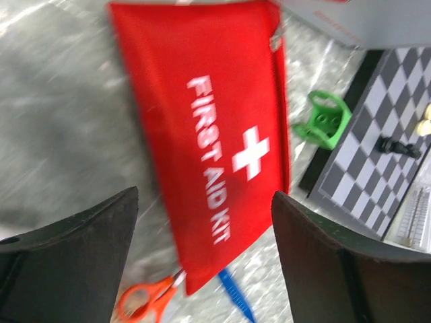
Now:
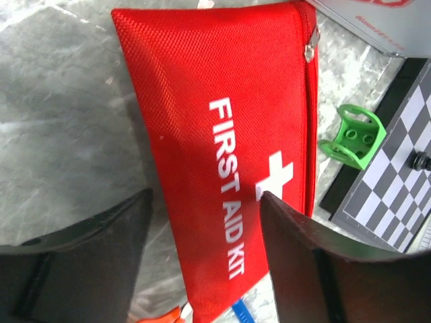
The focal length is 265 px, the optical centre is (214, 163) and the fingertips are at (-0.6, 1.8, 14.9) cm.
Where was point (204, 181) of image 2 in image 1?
[187, 151]
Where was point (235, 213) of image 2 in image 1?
[216, 180]
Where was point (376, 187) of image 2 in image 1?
[349, 169]
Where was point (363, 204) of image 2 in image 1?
[338, 184]
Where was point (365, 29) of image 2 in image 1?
[325, 24]
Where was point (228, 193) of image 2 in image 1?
[209, 161]
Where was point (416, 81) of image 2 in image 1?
[375, 70]
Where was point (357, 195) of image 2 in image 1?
[331, 175]
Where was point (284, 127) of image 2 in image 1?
[257, 105]
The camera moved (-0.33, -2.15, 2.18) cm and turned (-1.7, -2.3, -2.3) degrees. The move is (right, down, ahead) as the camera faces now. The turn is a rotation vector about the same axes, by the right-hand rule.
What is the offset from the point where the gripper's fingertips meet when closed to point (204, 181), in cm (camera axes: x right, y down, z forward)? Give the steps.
Same point in image 1: (187, 151)
Lens distortion: small
Corrected for the turn = (187, 151) rotated by (1.7, 2.3, 2.3) degrees = (198, 142)
Shift in y = 142 - 181 = -39 px
Pixels from centre = 142 - 163 = -21 px
Depth = (focal length * move down - pixels from centre * move ahead) / shift = (265 * (-2.15) - (-21) * 2.18) / (-39) = (-569.75 - (-45.78)) / (-39) = -523.97 / (-39) = 13.4 cm
Right of the camera = (x - centre x) * depth / focal length = (204 - 214) * 13.4 / 265 = -0.5 cm
Down from the camera = (y - centre y) * depth / focal length = (181 - 163) * 13.4 / 265 = 0.9 cm
Offset = (right, down, depth) - fingertips = (-0.5, 0.9, 13.4) - (-0.6, 1.8, 14.9) = (0.1, -0.9, -1.5) cm
Is that point where the fingertips would close? maybe
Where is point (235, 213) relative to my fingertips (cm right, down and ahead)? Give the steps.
Same point in image 1: (216, 180)
Lens distortion: small
Corrected for the turn = (216, 180) rotated by (1.7, 2.3, 2.3) degrees = (226, 172)
Shift in y = 172 - 213 = -41 px
Pixels from centre = 172 - 163 = 9 px
Depth = (focal length * move down - pixels from centre * move ahead) / shift = (265 * (-2.15) - 9 * 2.18) / (-41) = (-569.75 - 19.62) / (-41) = -589.37 / (-41) = 14.4 cm
Right of the camera = (x - centre x) * depth / focal length = (235 - 214) * 14.4 / 265 = 1.1 cm
Down from the camera = (y - centre y) * depth / focal length = (213 - 163) * 14.4 / 265 = 2.7 cm
Offset = (right, down, depth) - fingertips = (1.1, 2.7, 14.4) - (-0.6, 1.8, 14.9) = (1.7, 0.9, -0.5) cm
Is that point where the fingertips would close? yes
